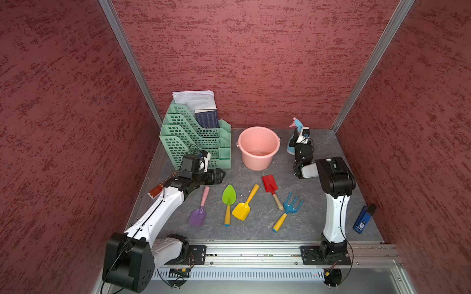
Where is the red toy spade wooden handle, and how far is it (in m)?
(271, 186), 0.962 m
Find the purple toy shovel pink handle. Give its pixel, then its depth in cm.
(196, 217), 85.0 cm
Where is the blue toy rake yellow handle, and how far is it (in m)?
(289, 209), 0.886 m
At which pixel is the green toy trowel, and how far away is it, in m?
(229, 194), 0.927 m
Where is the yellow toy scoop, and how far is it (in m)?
(241, 211), 0.869 m
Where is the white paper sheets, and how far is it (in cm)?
(201, 100), 103.0 cm
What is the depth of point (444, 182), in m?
0.593
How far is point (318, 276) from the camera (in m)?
0.714
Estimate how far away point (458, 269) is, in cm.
55.3
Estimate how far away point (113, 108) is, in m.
0.779
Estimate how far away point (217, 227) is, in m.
0.830
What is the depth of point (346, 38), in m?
0.823
